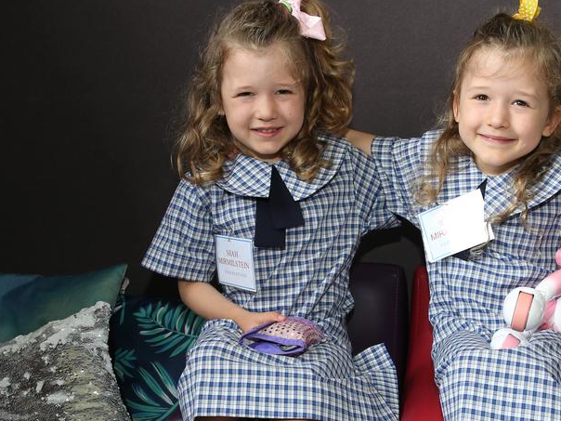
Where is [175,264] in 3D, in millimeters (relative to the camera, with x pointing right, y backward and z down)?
(-224, -1727, 116)

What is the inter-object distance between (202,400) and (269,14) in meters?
0.78

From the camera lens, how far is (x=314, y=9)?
1.72 m

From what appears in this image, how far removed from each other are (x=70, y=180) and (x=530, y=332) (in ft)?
4.55

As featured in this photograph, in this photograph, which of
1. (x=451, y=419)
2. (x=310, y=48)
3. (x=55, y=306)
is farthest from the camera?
(x=55, y=306)

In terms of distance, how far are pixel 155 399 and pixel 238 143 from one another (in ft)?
2.16

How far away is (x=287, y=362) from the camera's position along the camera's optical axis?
1.49m

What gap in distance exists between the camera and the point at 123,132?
2.23m

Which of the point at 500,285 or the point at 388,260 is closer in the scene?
the point at 500,285

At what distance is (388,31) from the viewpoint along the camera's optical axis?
2.01 metres

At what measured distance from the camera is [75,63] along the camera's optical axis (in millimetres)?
2231

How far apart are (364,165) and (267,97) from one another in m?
0.30

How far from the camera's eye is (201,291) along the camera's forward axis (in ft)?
5.69

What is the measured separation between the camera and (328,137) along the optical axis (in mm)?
1772

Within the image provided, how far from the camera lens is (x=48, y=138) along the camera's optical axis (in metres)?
2.29

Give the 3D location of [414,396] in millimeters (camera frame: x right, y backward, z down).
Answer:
(271, -1568, 376)

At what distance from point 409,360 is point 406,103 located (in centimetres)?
66

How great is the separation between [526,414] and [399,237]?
835mm

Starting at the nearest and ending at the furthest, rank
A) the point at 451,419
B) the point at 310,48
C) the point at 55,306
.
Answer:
the point at 451,419 < the point at 310,48 < the point at 55,306

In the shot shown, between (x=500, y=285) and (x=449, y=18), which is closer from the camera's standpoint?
(x=500, y=285)

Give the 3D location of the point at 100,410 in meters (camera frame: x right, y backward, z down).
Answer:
(-0.40, -1.82, 0.45)

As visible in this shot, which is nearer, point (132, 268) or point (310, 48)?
point (310, 48)

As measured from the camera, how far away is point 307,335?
5.08ft
